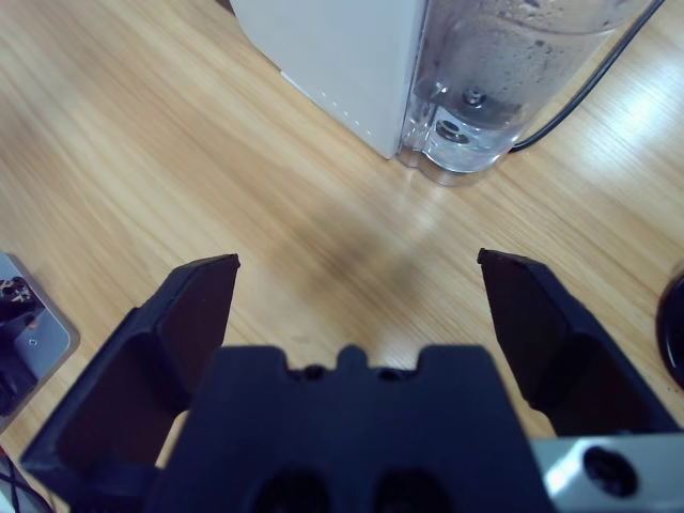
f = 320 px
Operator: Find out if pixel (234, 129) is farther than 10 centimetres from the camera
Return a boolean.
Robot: true
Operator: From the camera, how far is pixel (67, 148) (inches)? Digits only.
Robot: 10.8
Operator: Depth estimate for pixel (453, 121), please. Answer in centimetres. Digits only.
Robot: 18.6
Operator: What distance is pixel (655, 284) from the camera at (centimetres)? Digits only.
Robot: 23.9
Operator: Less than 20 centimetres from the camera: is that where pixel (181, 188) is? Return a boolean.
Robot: false
